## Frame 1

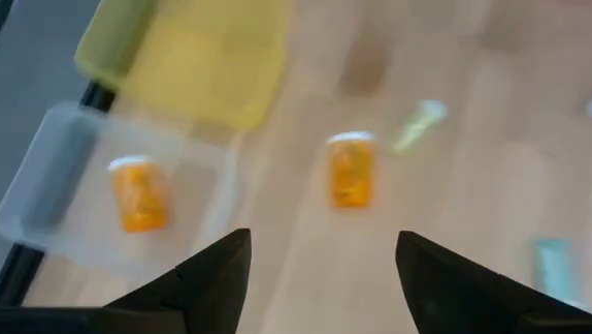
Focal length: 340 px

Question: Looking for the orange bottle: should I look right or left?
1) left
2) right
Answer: 1

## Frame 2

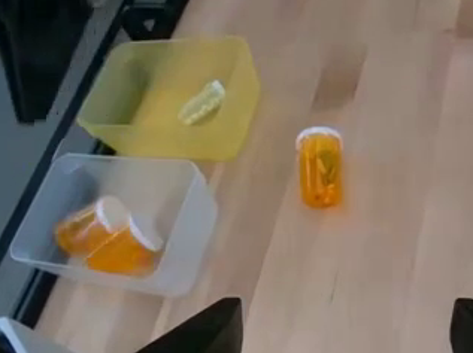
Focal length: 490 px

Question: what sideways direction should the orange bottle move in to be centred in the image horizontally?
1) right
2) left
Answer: 2

